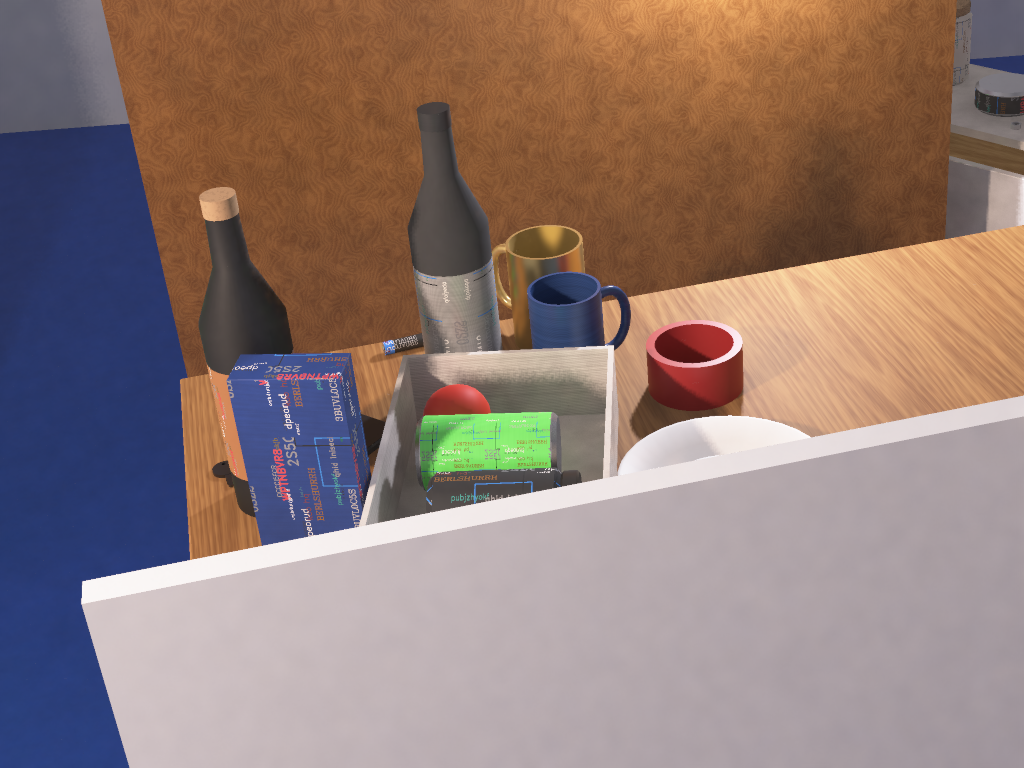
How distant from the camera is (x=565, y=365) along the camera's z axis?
150.8 cm

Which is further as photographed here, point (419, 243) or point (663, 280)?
point (663, 280)

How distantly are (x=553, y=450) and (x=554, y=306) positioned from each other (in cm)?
19.4

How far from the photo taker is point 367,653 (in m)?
0.889

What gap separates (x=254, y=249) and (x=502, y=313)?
0.319m

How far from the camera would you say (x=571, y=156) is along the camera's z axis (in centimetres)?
190.9

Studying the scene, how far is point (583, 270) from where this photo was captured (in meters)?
1.625

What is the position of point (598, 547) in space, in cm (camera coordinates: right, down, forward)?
(4.8, 9.0, 88.6)

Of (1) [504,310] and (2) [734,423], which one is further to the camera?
(1) [504,310]

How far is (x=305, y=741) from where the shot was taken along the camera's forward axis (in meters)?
0.911

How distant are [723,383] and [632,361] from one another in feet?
0.423

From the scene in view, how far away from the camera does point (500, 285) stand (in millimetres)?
1690

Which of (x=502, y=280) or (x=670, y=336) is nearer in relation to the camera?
(x=670, y=336)

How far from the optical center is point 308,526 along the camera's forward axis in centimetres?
135.4

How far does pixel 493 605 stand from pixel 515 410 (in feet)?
2.148

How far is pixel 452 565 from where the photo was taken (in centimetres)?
87.2

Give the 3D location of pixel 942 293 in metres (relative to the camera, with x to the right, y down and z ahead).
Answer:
(0.451, -0.095, 1.679)
